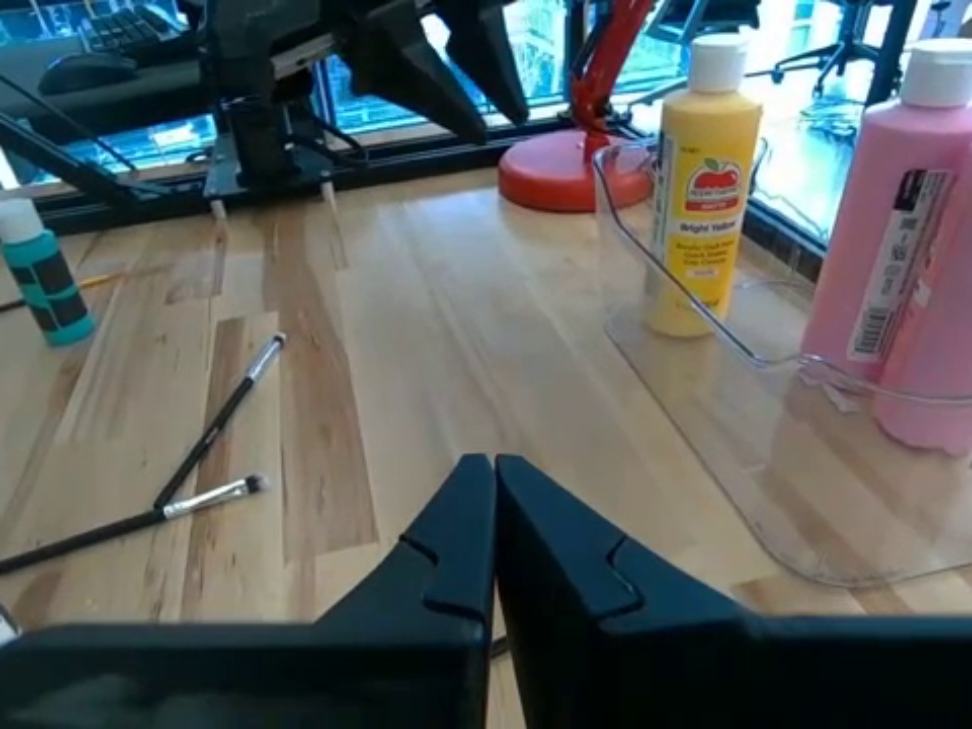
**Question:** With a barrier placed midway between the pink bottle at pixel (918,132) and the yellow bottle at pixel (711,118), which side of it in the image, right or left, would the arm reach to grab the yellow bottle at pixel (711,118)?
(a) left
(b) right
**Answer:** a

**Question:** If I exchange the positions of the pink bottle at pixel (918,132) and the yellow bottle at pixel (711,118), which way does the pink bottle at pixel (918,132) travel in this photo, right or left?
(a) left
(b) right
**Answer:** a

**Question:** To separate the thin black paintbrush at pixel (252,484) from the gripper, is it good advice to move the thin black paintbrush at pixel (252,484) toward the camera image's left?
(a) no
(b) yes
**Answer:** b

